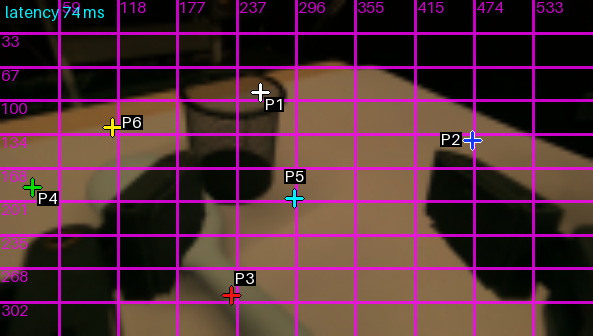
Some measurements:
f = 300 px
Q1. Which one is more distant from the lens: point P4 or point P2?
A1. Point P2

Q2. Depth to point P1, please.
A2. 29.2 cm

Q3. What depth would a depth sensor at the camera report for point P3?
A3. 19.0 cm

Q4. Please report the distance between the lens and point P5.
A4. 30.5 cm

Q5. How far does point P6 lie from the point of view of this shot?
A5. 36.3 cm

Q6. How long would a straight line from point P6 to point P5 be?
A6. 24.1 cm

